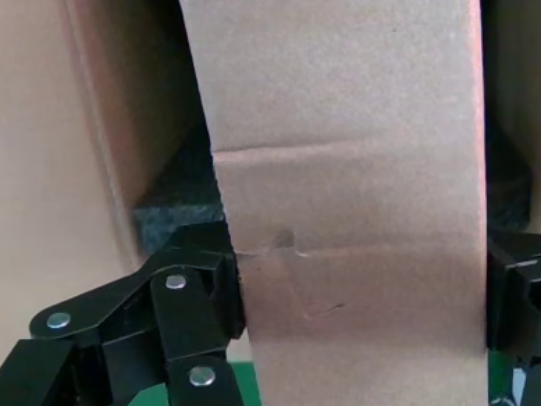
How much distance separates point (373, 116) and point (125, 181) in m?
0.305

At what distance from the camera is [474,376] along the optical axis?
0.461 feet

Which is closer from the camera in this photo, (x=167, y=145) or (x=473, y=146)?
(x=473, y=146)

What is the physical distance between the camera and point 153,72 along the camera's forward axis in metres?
0.450

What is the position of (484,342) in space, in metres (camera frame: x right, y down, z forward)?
(0.050, 0.033, 0.138)

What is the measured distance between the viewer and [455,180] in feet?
0.405

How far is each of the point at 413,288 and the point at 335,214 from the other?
0.025m

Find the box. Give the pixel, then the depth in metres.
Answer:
(345, 230), 0.132 metres

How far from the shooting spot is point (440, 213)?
127mm

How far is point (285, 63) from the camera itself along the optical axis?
0.394 feet

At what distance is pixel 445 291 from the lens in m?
0.134

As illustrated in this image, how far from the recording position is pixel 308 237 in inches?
5.27

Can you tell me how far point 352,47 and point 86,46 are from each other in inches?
11.28

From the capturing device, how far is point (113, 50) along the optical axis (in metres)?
0.396

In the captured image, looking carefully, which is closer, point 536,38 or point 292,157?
point 292,157

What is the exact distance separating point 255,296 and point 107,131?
0.276m

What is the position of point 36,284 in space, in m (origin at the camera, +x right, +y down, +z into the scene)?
(-0.146, 0.051, 0.393)
